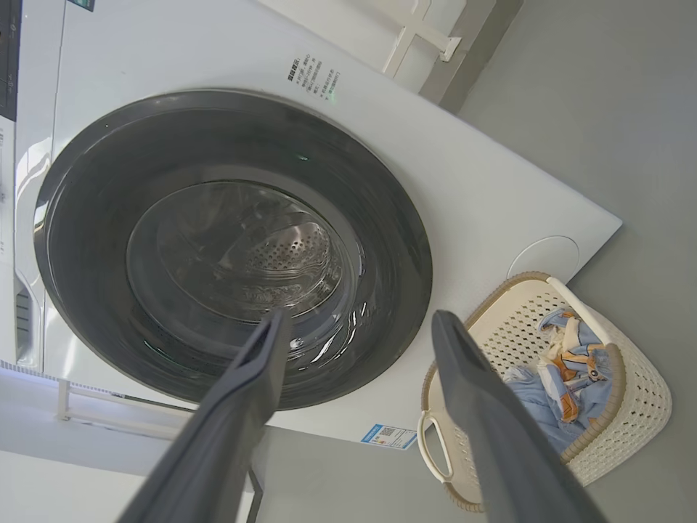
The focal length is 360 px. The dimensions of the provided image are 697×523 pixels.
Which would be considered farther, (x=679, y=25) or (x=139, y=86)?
(x=679, y=25)

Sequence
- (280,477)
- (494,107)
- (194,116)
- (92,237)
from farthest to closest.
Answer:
(280,477) → (494,107) → (92,237) → (194,116)

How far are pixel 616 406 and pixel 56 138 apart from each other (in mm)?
589

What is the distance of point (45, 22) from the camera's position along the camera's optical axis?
0.972 ft

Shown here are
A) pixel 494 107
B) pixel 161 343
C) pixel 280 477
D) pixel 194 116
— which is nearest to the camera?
pixel 194 116

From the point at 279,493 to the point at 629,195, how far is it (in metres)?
1.34

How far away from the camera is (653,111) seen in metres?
0.52

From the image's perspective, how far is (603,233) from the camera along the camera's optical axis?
1.612 feet

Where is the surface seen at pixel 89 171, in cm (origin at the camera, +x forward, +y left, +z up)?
(33.6, 24.7, 8.6)

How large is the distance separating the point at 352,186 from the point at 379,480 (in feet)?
2.35

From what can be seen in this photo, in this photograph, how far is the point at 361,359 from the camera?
519 millimetres

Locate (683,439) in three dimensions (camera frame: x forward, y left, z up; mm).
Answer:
(358, -349, -186)

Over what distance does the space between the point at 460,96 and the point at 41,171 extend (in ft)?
3.35

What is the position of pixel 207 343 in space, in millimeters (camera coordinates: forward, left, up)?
(530, 209, -122)

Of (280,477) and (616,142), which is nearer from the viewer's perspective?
(616,142)

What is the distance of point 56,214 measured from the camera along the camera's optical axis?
1.181ft

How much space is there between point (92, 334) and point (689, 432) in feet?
2.29

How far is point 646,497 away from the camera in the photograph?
368 mm

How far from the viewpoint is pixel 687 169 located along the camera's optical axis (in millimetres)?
449

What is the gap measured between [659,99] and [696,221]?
222 mm

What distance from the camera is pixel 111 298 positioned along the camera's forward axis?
17.64 inches

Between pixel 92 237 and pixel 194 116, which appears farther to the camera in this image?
pixel 92 237

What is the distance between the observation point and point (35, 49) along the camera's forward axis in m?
0.31
